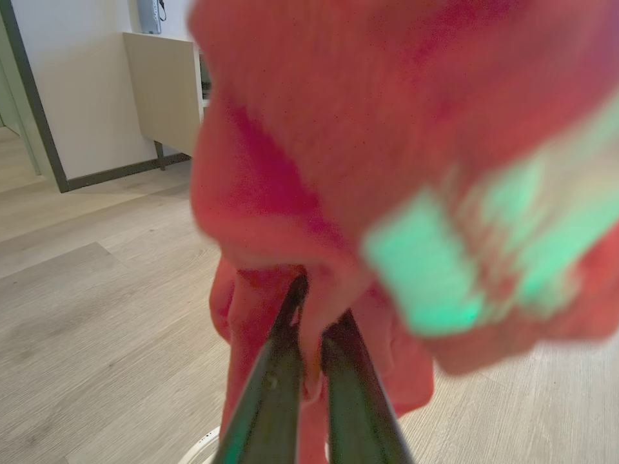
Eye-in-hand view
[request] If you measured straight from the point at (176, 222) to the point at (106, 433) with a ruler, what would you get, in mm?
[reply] approx. 679 mm
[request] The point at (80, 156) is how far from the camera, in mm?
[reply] approx. 1206 mm
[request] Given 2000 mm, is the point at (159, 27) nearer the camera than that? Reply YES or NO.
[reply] YES
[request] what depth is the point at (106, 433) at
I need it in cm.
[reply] approx. 51.9 cm
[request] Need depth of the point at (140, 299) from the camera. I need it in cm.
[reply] approx. 77.8 cm
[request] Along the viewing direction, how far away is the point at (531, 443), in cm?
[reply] approx. 56.1 cm
